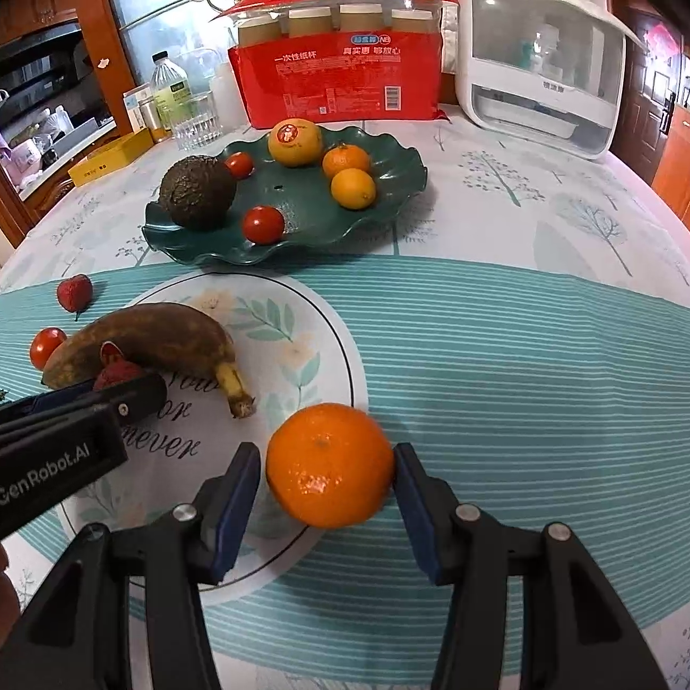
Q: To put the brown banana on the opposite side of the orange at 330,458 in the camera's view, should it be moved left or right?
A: right
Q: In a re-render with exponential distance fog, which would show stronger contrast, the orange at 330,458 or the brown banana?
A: the orange
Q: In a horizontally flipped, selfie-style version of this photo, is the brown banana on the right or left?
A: right
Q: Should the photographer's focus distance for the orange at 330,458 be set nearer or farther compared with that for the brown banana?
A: nearer
